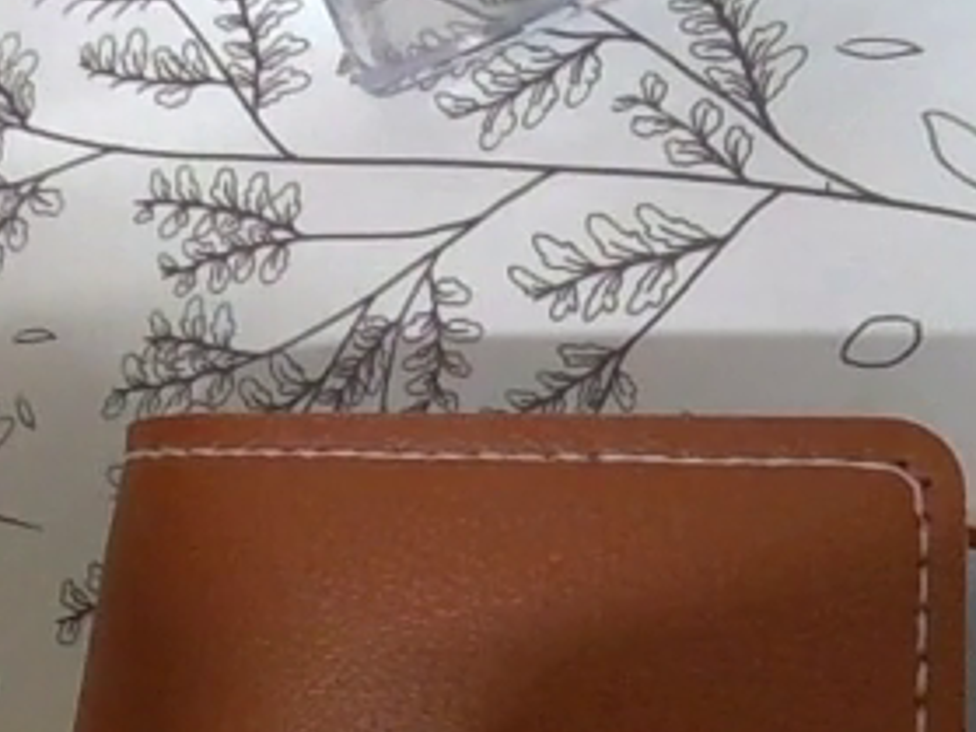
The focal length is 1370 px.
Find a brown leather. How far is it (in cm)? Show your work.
Position in the image: (662, 642)
Opposite edges: (87, 678), (964, 718)
Size in pixels = √((964 − 87)² + (718 − 678)²) = 878 px
True size ≈ 6.5 cm
Distance from the camera = focal length × true size ÷ size in pixels = 1370 × 6.5 ÷ 878 = 10.1 cm
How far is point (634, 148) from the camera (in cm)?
12.2
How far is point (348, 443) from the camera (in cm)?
10.5
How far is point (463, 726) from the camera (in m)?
0.096
